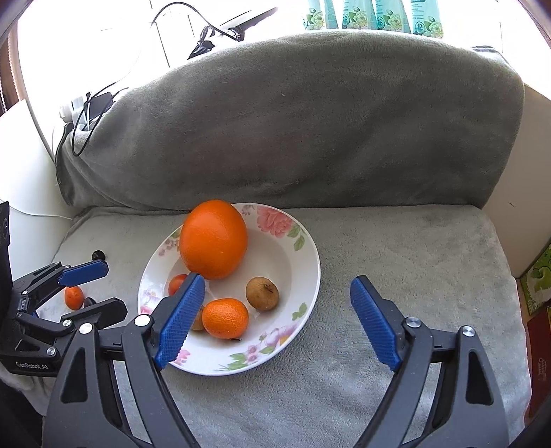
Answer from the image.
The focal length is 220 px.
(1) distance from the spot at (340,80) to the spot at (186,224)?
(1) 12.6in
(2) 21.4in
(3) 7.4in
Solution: (3) 7.4in
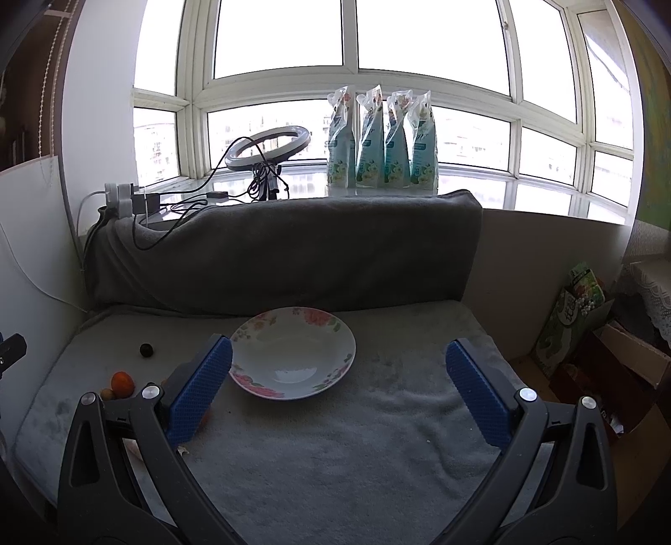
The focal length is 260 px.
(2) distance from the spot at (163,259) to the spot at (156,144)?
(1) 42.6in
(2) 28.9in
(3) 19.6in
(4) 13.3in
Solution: (2) 28.9in
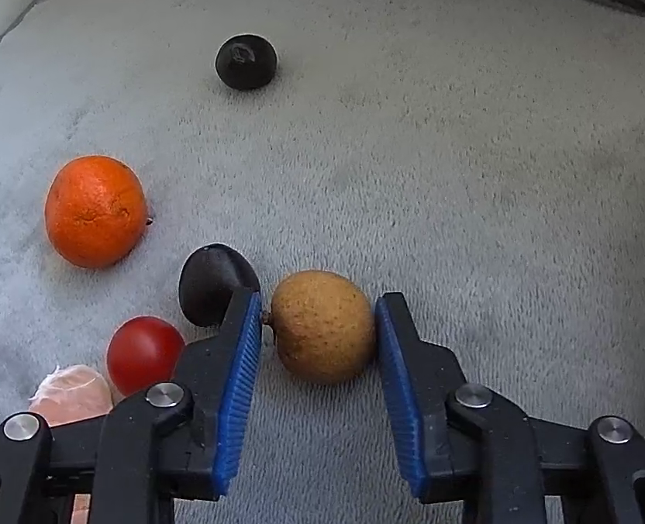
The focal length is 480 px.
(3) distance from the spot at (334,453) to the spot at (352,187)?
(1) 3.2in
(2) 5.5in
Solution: (1) 3.2in
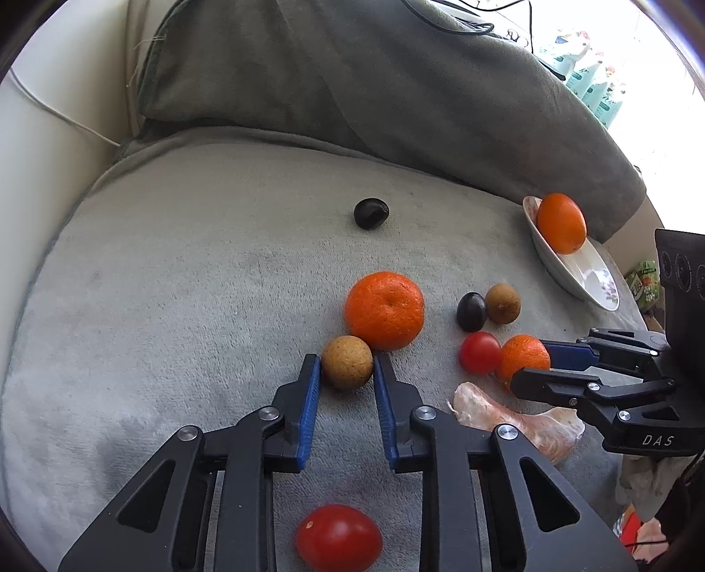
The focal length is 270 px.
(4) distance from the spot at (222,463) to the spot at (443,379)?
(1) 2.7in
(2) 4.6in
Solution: (2) 4.6in
